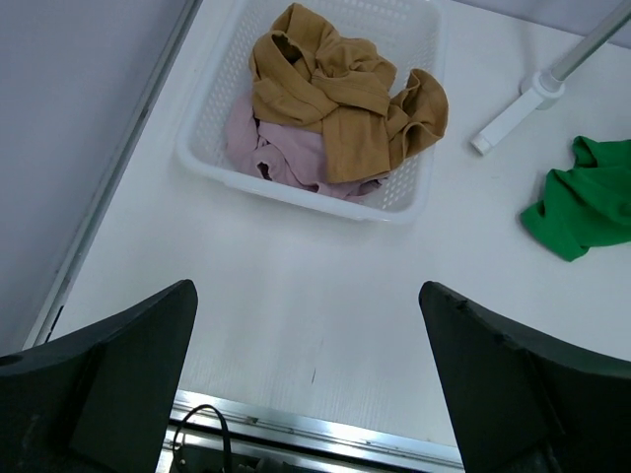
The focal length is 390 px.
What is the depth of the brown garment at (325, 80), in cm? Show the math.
True size ≈ 21.0 cm
Opposite edges: (270, 31), (409, 155)
Apparent size = √((409 - 270)² + (155 - 31)²) = 186 px
Distance = focal length × true size / apparent size = 390 × 21.0 / 186 = 44.0 cm
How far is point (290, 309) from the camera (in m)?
0.445
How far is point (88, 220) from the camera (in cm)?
46.0
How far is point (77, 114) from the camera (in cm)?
42.9
